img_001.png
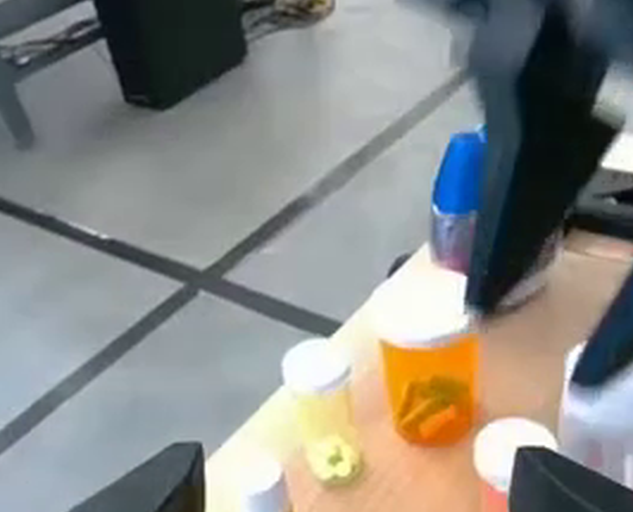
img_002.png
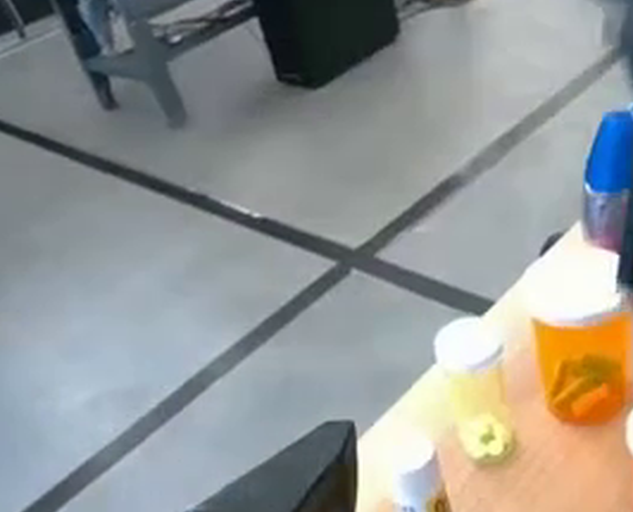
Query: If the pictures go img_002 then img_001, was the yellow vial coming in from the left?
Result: No.
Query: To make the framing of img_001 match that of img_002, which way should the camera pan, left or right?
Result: Left.
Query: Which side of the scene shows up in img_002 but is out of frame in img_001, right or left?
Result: Left.
